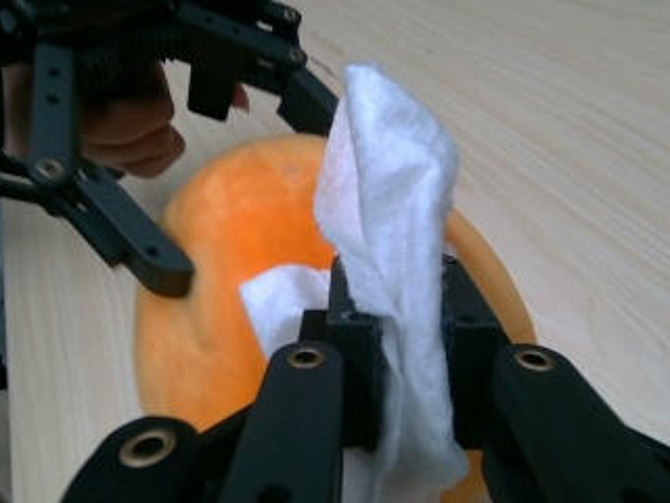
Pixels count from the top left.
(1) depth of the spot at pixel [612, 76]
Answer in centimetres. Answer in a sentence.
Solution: The spot at pixel [612, 76] appears at a camera distance of 31.3 centimetres.
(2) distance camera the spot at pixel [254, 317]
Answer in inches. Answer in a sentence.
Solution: Seen from the camera, the spot at pixel [254, 317] lies at a depth of 3.7 inches.
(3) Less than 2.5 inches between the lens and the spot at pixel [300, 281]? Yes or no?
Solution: No.
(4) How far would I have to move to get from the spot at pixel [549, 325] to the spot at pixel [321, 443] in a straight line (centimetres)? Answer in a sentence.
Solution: The real-world distance between the spot at pixel [549, 325] and the spot at pixel [321, 443] is approximately 17.3 centimetres.
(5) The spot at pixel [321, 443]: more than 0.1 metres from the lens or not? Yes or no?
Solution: No.
